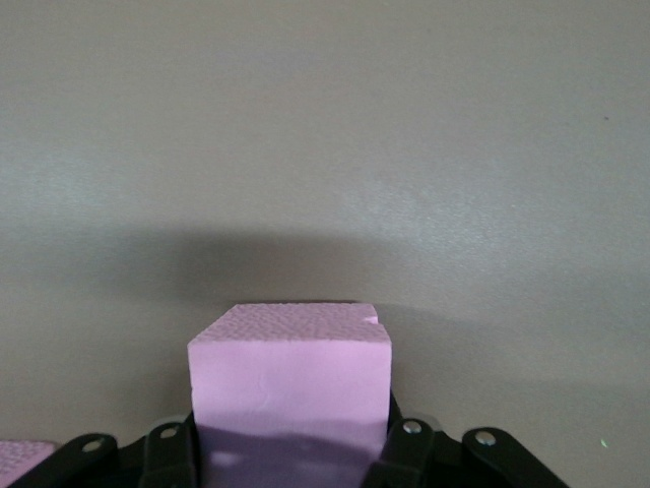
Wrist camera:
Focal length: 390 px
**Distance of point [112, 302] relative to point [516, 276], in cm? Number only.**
19.1

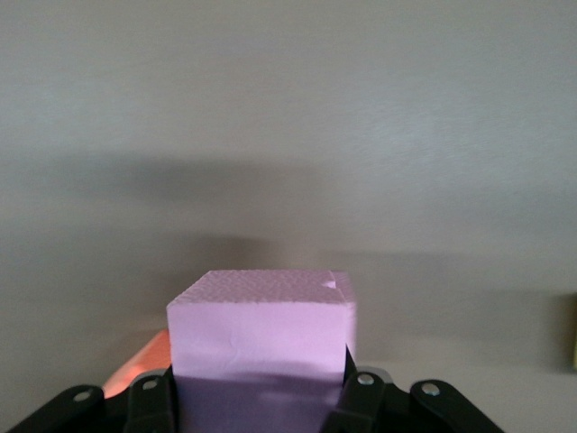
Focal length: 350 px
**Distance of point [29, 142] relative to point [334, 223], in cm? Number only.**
23.7

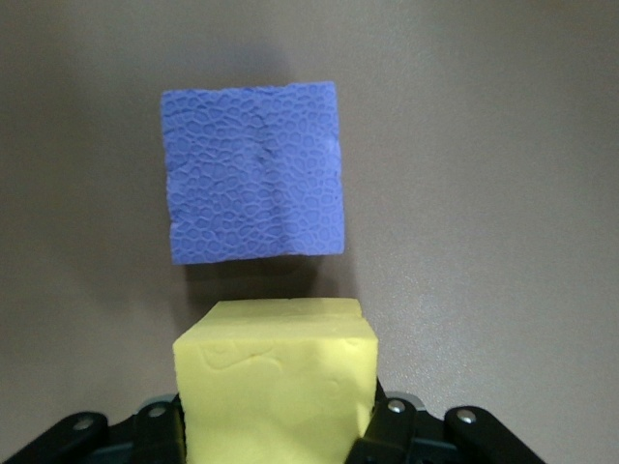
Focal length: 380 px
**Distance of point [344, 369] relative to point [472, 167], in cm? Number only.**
12.8

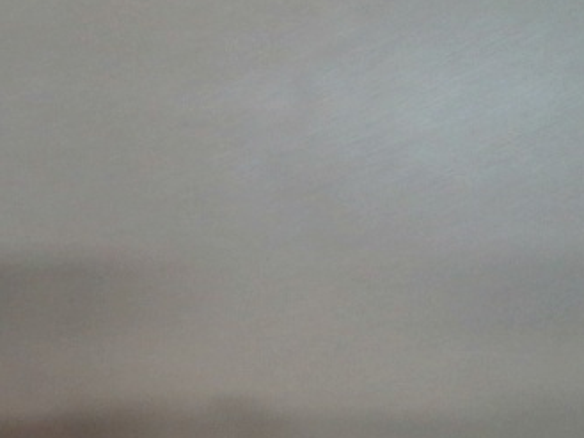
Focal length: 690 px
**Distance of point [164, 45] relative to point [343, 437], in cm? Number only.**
16.5

